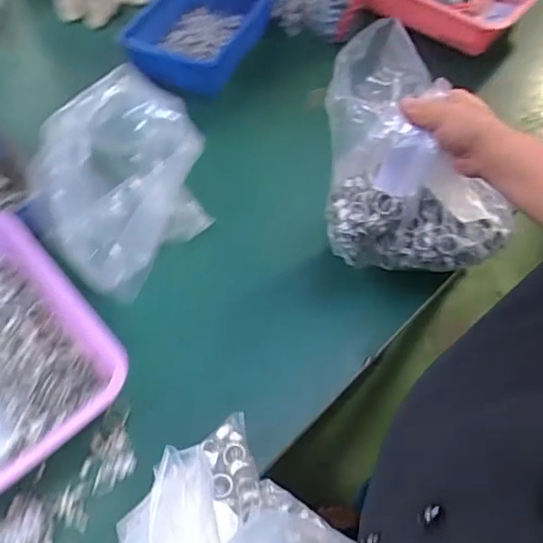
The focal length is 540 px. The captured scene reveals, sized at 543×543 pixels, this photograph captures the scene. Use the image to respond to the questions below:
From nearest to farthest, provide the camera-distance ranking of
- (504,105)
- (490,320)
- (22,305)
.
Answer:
(490,320)
(22,305)
(504,105)

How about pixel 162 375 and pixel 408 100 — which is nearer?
pixel 408 100

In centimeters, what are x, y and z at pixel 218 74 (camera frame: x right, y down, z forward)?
(-8.6, -32.1, 87.3)

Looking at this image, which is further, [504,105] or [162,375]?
[504,105]

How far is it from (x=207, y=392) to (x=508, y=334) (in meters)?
0.56

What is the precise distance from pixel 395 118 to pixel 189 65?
403 millimetres

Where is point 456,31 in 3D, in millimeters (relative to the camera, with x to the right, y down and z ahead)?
(311, -404, 902)

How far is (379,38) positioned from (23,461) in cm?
53.8

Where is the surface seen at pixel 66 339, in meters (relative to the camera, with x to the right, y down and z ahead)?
(-0.237, 0.079, 0.622)

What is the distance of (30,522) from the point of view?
1.753 ft

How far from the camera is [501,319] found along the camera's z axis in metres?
0.26

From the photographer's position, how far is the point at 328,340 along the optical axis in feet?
2.37

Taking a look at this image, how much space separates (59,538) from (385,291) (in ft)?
1.47

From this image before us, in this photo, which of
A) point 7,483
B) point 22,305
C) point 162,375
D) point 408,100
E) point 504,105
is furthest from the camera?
point 504,105

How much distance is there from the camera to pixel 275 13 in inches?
38.52

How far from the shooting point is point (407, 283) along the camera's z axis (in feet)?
2.19

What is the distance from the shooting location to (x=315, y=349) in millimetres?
729

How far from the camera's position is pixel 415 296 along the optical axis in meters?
0.67

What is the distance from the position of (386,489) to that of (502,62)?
0.92 m

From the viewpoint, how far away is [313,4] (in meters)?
0.96

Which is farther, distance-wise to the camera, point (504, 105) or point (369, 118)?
point (504, 105)

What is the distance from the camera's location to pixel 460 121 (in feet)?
1.73

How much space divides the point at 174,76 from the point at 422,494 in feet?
2.52
